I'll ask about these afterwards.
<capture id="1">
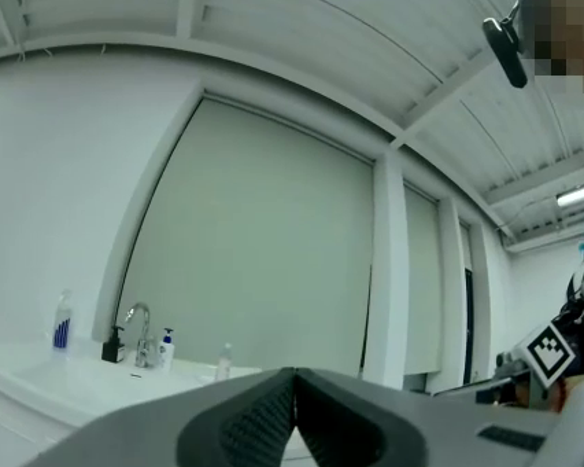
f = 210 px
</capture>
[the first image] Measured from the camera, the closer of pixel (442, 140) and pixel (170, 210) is pixel (170, 210).
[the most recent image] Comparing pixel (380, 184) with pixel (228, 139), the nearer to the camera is pixel (228, 139).
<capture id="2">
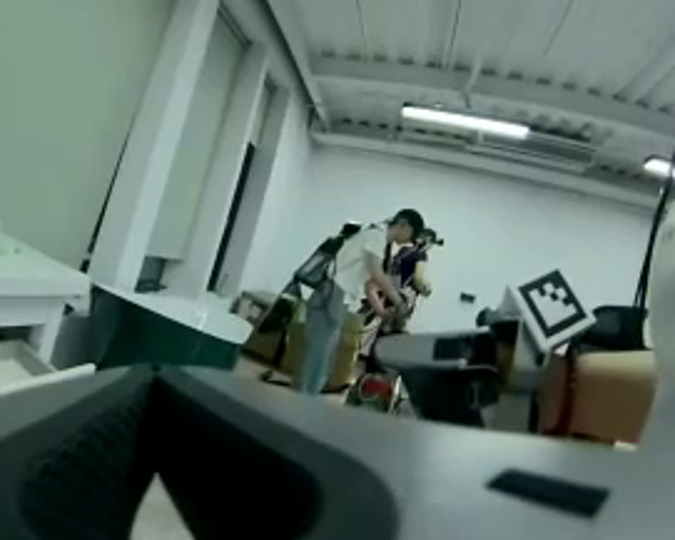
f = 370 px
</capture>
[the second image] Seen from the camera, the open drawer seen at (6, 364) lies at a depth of 0.69 m.
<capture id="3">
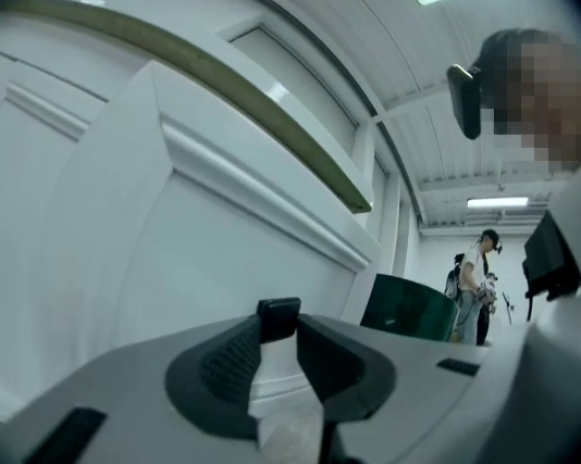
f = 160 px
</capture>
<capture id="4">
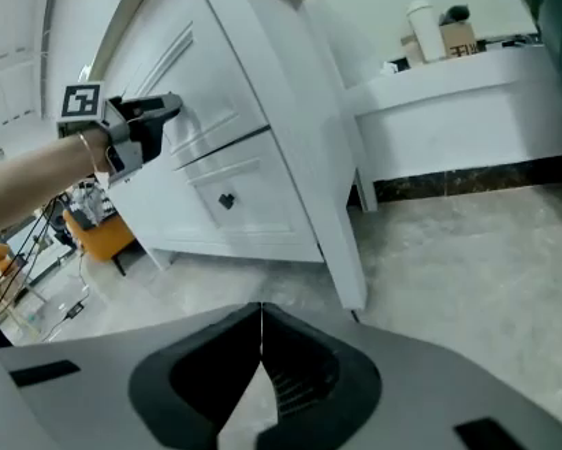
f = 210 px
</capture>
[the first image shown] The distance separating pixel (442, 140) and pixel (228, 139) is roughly 1.97 m.
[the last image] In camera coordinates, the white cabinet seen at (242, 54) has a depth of 0.21 m.
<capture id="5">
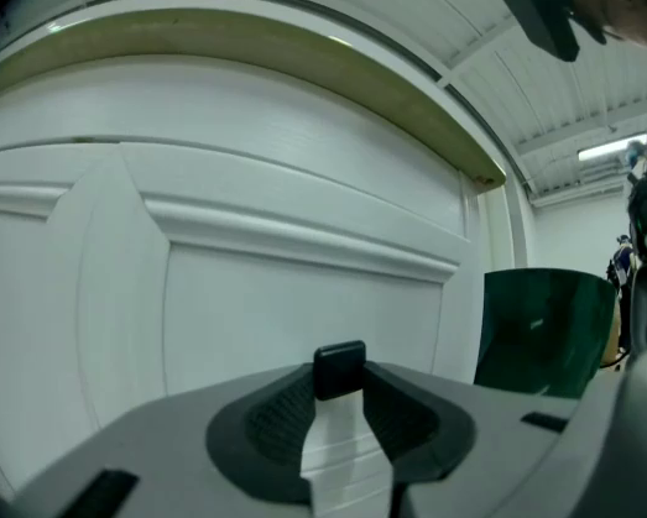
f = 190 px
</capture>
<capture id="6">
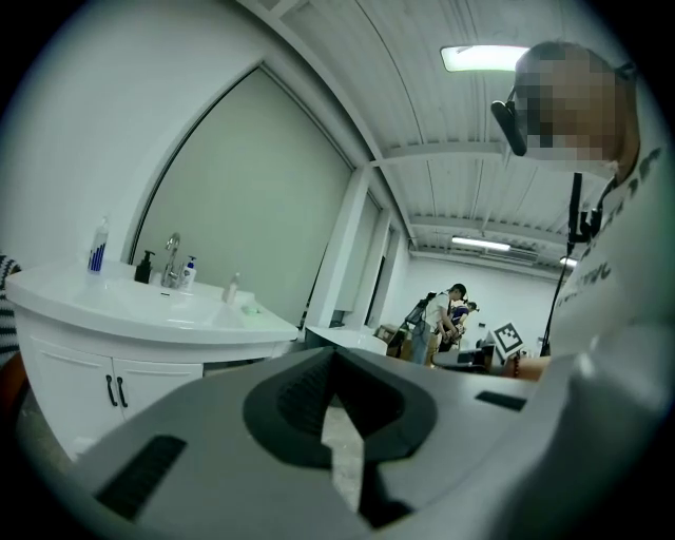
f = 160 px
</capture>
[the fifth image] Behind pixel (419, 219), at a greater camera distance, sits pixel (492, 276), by 0.31 m.
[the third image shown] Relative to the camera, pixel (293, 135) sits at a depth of 0.21 m.
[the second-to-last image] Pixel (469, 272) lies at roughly 0.15 m from the camera.
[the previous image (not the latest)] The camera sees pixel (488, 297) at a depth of 0.48 m.
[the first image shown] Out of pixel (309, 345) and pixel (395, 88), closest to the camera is pixel (309, 345).
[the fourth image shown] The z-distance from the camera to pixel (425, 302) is 0.39 m.
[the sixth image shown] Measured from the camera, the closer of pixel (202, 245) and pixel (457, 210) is pixel (202, 245).
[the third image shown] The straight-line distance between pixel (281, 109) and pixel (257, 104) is 0.03 m.
